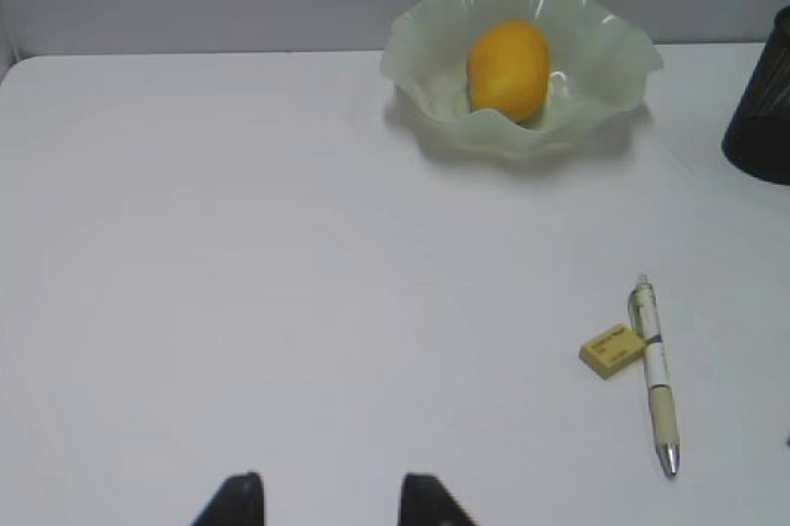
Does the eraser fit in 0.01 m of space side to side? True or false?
False.
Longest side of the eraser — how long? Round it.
0.03 m.
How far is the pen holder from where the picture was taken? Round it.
0.53 m.
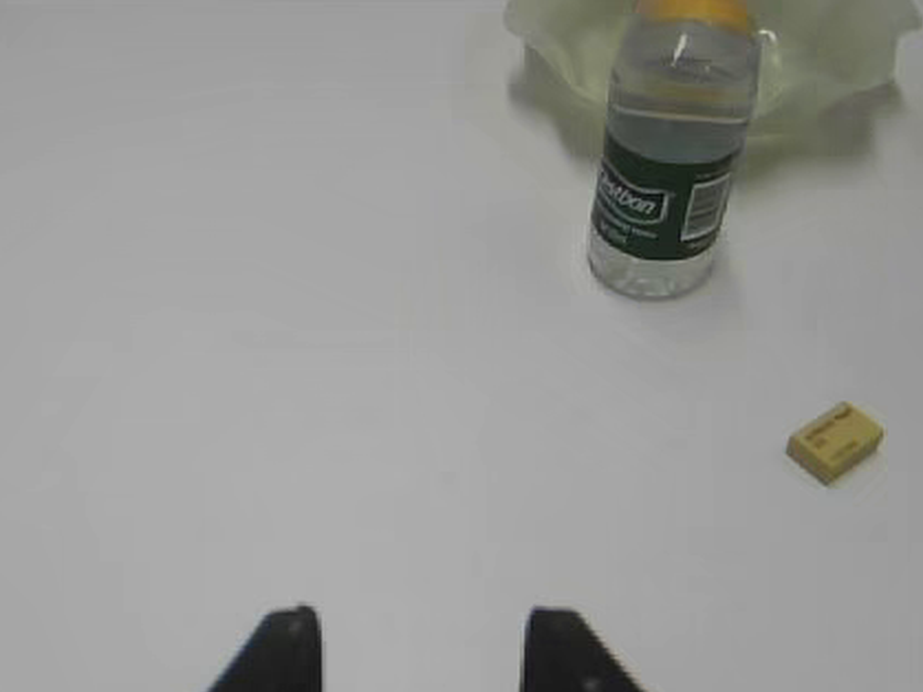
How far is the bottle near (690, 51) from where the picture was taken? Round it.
0.42 m.
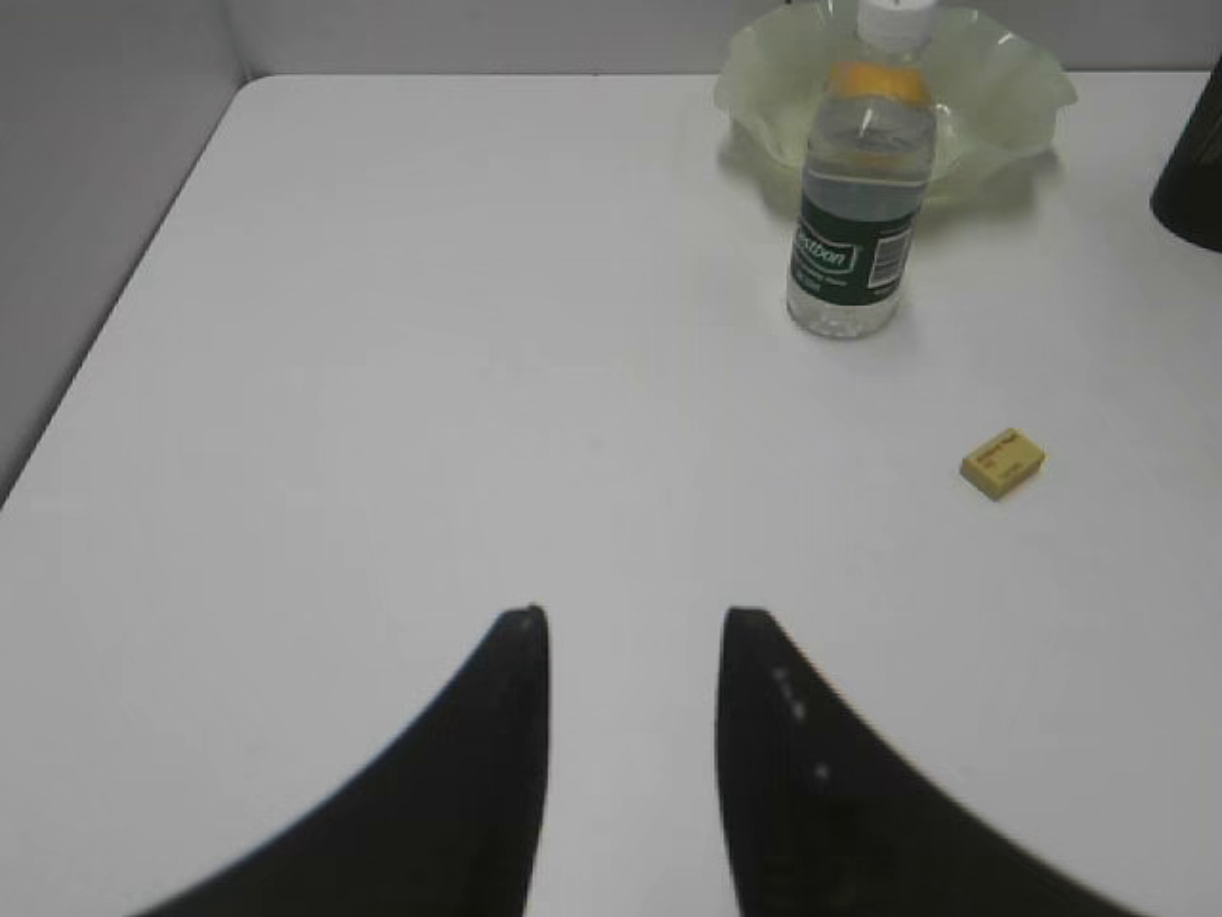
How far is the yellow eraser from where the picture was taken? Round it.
0.43 m.
